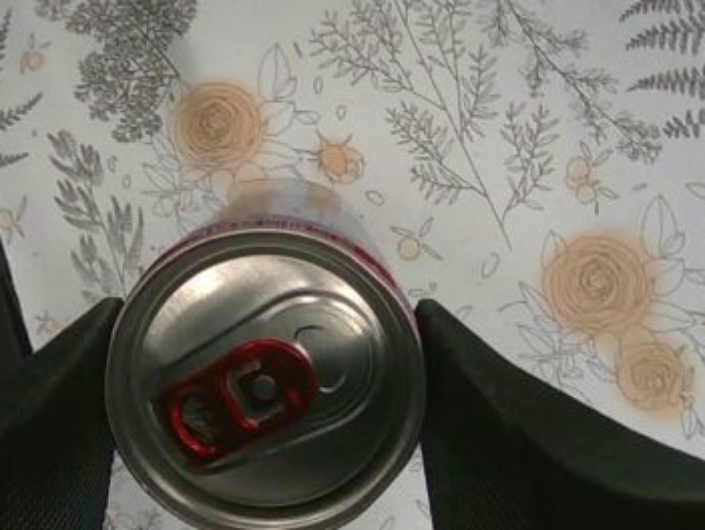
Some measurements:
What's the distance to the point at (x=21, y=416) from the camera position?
Roughly 8.8 centimetres.
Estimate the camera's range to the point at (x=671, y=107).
Roughly 33.5 centimetres.
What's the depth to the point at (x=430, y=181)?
Roughly 33.5 centimetres.
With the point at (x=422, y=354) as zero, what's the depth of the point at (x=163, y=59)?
Roughly 20.5 centimetres.
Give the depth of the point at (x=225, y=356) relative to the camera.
Roughly 12.4 centimetres.
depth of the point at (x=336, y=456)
Roughly 12.7 centimetres.
